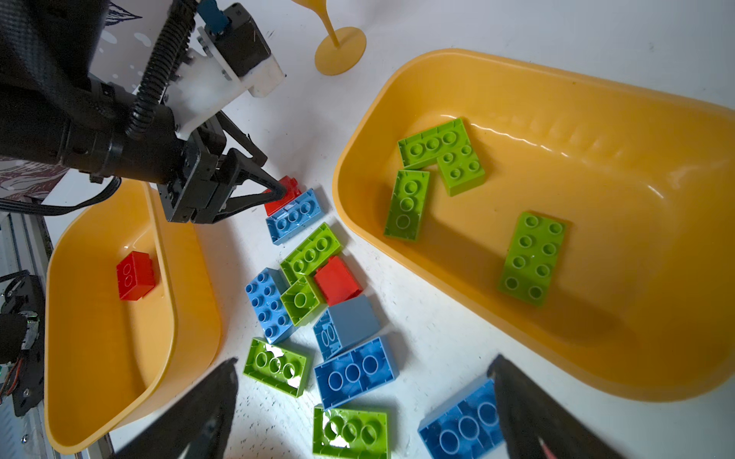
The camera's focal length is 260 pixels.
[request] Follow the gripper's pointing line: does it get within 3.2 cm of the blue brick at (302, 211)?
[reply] No.
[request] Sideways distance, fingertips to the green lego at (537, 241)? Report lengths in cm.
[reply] The arm's lateral step to align the jaws with the green lego at (537, 241) is 13.4 cm to the right.
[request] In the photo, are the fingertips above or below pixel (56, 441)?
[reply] The fingertips appear above pixel (56, 441) in the photo.
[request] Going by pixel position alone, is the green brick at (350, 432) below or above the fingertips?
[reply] In the image, the green brick at (350, 432) is below the fingertips.
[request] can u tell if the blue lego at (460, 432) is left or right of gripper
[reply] To line up with the blue lego at (460, 432), the gripper must shift right.
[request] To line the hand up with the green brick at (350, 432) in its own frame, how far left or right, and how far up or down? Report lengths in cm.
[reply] In the end effector's frame, pointing the fingers straight at the green brick at (350, 432) calls for a shift of 1.1 cm to the left and 14.8 cm down.
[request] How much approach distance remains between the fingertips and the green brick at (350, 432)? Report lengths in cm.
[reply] Along the gripper's pointing direction, the green brick at (350, 432) lies ahead of the fingertips by 5.5 cm.
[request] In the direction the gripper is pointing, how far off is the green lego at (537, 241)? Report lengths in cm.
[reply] Ignoring sideways offset, the green lego at (537, 241) is ahead of the fingertips along the gripper's axis by 11.0 cm.
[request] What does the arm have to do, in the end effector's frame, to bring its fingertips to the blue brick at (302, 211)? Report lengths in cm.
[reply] The fingertips will meet the blue brick at (302, 211) after a gripper-frame move of 6.6 cm to the left, 2.6 cm down and 19.5 cm forward.
